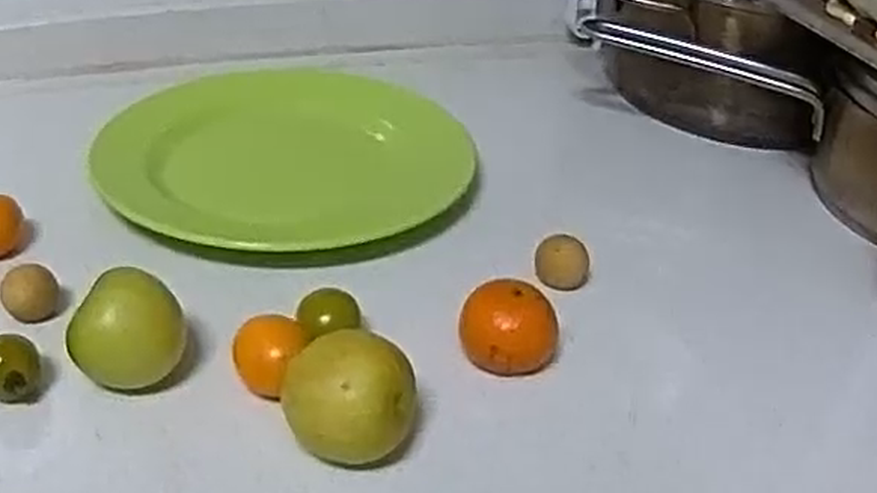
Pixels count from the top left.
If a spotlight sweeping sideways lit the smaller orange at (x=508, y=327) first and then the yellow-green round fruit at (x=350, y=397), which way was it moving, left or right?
left

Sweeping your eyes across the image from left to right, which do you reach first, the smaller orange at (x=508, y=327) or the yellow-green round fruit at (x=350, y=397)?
the yellow-green round fruit

